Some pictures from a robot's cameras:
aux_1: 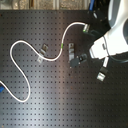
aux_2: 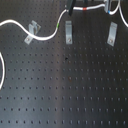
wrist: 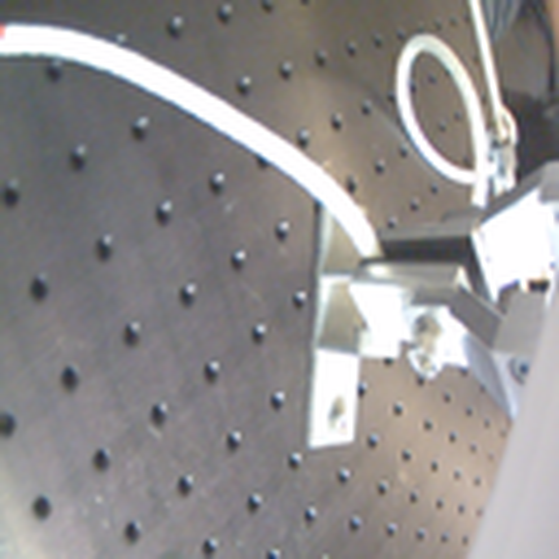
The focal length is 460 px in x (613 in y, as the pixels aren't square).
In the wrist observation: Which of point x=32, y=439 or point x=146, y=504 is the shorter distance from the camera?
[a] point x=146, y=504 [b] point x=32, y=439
[b]
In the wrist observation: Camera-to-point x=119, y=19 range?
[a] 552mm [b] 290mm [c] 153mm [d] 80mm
[c]
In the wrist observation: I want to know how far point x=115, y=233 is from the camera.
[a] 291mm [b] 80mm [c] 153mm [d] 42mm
[c]
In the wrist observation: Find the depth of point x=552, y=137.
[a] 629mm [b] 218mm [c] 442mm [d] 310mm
[c]
